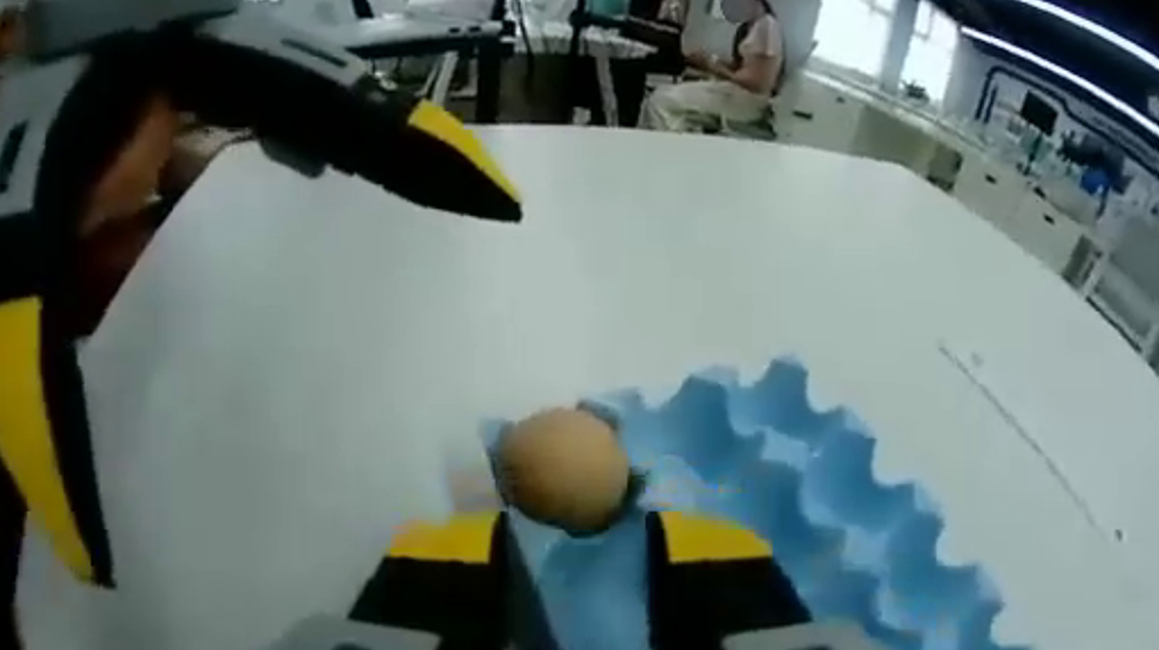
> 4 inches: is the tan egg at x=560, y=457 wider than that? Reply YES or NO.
NO
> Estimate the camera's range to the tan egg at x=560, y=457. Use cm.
12.9 centimetres
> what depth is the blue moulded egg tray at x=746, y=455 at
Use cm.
16.2 centimetres
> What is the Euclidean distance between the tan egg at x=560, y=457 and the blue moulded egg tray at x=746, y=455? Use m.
0.076 metres
